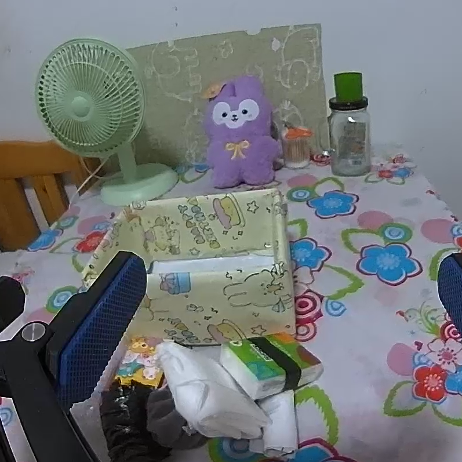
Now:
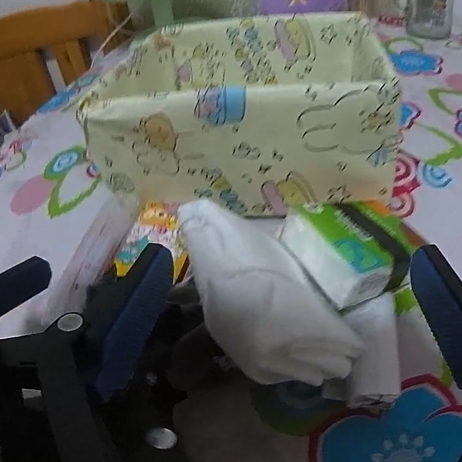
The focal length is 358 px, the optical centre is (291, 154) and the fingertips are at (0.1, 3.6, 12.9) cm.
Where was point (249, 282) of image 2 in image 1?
[196, 387]
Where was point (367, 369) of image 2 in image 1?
[273, 433]
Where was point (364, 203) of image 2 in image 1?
[273, 335]
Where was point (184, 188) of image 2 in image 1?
[158, 328]
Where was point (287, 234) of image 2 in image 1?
[222, 358]
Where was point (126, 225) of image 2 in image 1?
[121, 352]
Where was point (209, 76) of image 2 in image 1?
[168, 239]
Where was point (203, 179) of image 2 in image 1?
[169, 324]
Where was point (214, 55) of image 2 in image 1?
[171, 224]
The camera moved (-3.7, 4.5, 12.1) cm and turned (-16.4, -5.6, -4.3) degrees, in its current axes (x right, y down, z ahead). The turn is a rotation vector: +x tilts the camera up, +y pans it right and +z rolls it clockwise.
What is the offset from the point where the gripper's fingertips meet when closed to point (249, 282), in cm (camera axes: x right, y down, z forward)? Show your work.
Same point in image 1: (196, 387)
Lens distortion: too large to triangulate
Depth by eye ~ 11.2 cm
Right of the camera ~ -1.4 cm
Down from the camera ~ 4.2 cm
From the fingertips = (right, down, depth) - fingertips = (-1.4, 4.2, 11.2) - (0.1, 3.6, 12.9) = (-1.5, 0.6, -1.7) cm
Between the fingers? yes
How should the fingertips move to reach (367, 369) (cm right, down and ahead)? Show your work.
Same point in image 1: (273, 433)
Lens distortion: too large to triangulate
Depth by eye ~ 13.5 cm
Right of the camera ~ 3.4 cm
Down from the camera ~ 9.5 cm
From the fingertips = (right, down, depth) - fingertips = (3.4, 9.5, 13.5) - (0.1, 3.6, 12.9) = (3.3, 5.9, 0.6) cm
Between the fingers? no
